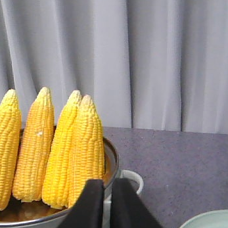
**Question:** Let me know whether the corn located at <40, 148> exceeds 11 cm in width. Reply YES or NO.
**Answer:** NO

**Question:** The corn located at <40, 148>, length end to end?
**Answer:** 18 cm

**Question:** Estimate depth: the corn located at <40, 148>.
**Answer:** 49 cm

